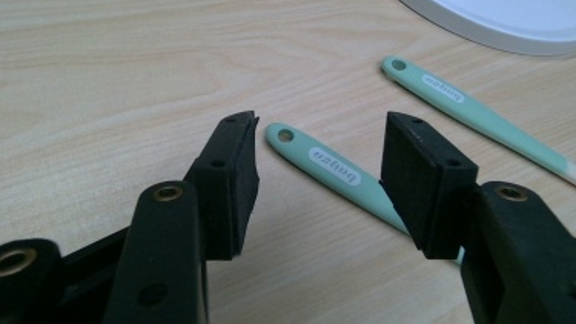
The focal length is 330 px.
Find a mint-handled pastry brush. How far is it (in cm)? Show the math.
Position in the image: (323, 163)
Endpoints: (332, 190), (350, 161)
Size in the image = sqrt((350 - 332)^2 + (190 - 161)^2) = 34 px
Physical size: about 1.4 cm
Distance from the camera = focal length * physical size / size in the image = 330 * 1.4 / 34 = 13.6 cm
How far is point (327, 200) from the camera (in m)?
0.14
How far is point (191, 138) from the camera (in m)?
0.14
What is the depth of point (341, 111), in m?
0.16
